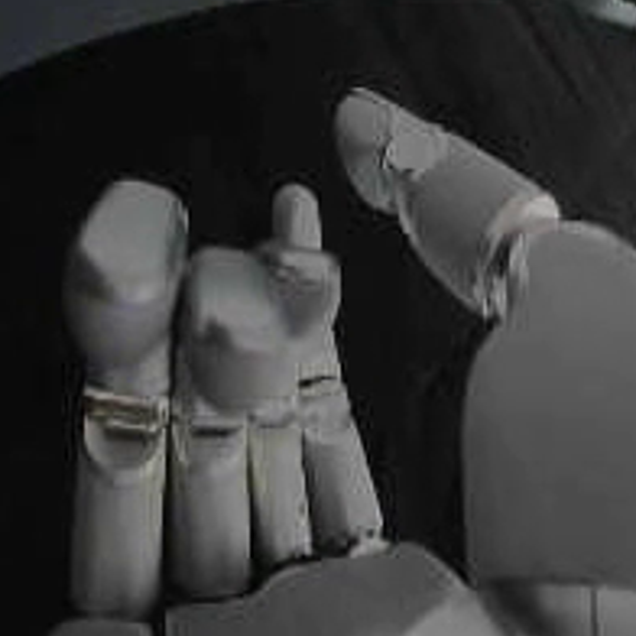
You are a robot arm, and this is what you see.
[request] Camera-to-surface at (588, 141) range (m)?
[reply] 1.58 m
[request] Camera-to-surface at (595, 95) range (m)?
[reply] 1.66 m
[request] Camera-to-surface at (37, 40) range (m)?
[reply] 0.21 m
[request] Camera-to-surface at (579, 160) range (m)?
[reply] 1.52 m
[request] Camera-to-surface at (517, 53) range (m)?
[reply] 1.35 m
